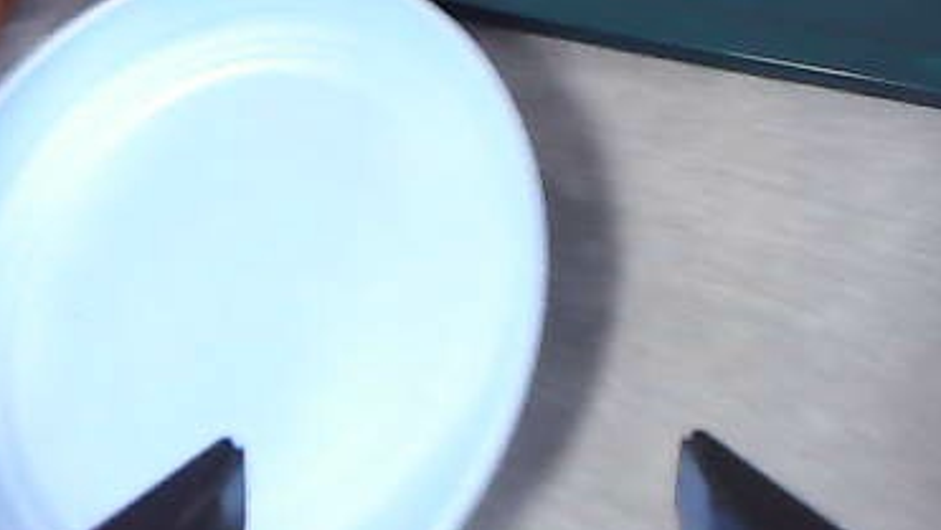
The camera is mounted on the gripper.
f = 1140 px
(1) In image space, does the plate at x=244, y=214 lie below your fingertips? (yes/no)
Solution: no
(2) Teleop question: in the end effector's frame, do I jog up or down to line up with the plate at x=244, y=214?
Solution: down
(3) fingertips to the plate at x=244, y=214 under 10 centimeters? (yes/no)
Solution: no
